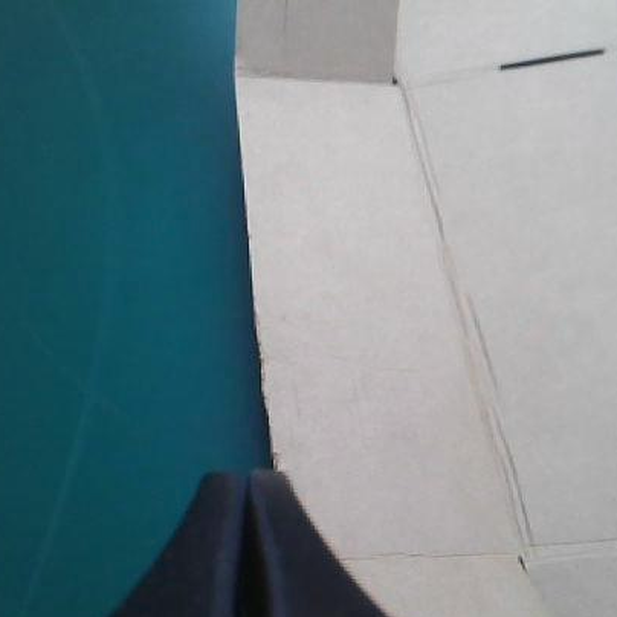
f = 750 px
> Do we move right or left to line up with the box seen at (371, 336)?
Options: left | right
right
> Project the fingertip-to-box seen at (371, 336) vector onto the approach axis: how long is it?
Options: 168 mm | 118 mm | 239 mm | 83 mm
239 mm
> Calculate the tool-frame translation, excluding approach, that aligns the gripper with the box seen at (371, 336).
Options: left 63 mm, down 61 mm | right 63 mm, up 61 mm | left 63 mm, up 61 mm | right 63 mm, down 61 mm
right 63 mm, down 61 mm
